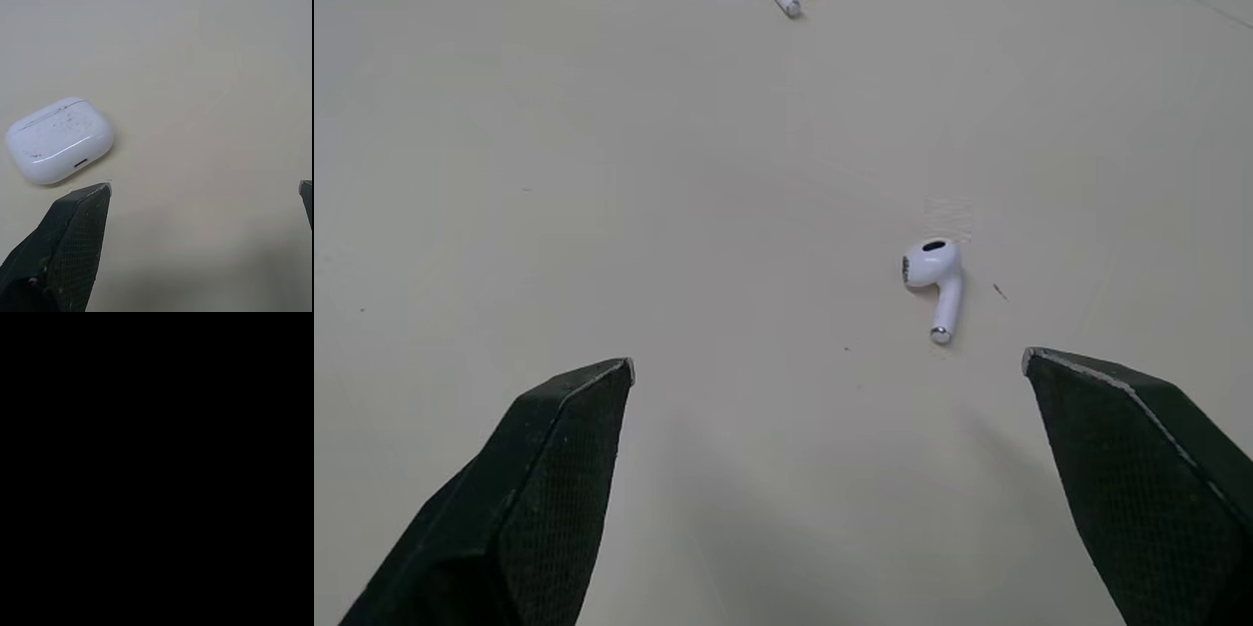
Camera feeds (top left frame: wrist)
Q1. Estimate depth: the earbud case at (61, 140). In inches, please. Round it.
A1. roughly 5 inches

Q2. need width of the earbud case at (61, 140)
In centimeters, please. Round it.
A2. roughly 5 centimeters

